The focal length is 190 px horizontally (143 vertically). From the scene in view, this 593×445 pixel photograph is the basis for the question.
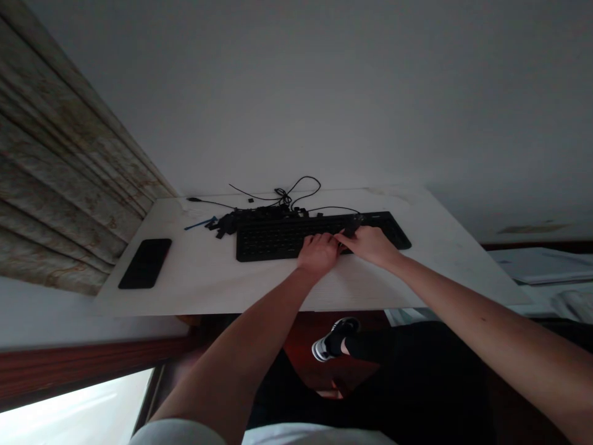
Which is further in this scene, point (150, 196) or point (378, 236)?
point (150, 196)

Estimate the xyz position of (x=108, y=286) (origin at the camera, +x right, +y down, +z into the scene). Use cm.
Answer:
(-42.0, 18.9, 38.6)

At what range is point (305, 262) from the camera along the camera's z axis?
0.41 meters

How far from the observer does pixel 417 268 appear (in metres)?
0.33

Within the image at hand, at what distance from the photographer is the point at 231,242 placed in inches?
19.10

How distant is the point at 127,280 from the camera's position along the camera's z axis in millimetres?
395

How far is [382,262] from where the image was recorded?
1.137ft

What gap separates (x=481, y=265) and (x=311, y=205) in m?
0.42

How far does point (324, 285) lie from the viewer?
1.419 feet

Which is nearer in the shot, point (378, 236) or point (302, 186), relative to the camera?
point (378, 236)

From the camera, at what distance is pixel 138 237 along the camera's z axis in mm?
477

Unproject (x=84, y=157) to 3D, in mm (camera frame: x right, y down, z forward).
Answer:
(-412, -169, 330)

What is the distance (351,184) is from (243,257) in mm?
445

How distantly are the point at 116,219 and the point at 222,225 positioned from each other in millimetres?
245

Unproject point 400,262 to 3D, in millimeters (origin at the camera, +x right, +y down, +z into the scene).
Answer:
(170, 87, 340)

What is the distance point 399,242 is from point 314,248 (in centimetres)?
21.6

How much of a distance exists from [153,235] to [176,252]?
10.1 cm

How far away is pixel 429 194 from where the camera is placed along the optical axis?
24.77 inches

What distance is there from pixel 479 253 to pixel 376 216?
0.24 meters

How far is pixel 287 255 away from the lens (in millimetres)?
466
